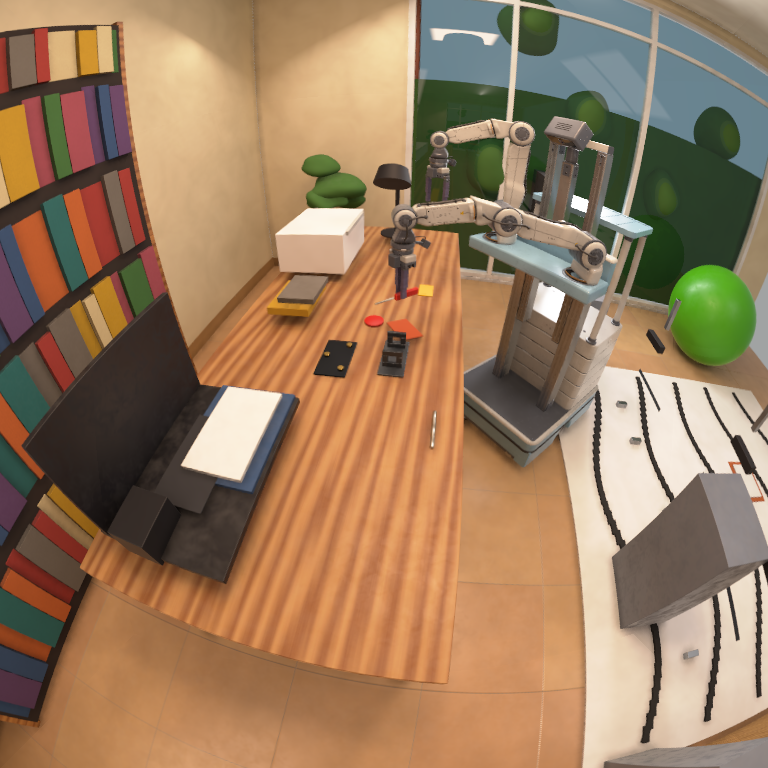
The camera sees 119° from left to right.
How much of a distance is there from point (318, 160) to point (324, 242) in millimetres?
1438

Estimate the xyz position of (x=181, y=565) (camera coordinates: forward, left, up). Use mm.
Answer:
(582, 393, -352)

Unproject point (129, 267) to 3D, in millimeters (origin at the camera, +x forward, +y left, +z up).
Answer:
(1296, 1115, 510)

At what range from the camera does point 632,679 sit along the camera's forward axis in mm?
867

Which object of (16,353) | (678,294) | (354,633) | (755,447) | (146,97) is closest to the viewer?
(354,633)

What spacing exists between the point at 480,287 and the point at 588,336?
1753 millimetres

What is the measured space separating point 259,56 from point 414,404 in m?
3.140

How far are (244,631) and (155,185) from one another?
217.5cm

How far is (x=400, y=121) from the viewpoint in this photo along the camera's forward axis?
238.8 cm

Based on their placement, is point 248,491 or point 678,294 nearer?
point 248,491

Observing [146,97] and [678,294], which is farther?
[678,294]

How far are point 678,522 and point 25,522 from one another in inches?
90.61

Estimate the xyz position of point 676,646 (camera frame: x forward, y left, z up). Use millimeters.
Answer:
(917, -1228, -1102)

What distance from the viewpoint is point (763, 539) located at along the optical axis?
639 mm

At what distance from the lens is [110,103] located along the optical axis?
2.875 ft

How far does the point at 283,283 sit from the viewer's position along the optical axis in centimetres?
156.4

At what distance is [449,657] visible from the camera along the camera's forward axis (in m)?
0.530

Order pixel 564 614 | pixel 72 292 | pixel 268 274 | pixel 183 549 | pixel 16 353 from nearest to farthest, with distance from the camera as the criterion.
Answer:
pixel 183 549 → pixel 16 353 → pixel 72 292 → pixel 564 614 → pixel 268 274

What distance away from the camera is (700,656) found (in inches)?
33.25

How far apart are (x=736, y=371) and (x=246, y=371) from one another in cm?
391.4

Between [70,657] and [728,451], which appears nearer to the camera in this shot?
[70,657]

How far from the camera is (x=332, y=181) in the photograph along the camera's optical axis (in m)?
2.388

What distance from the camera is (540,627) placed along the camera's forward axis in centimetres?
111.8
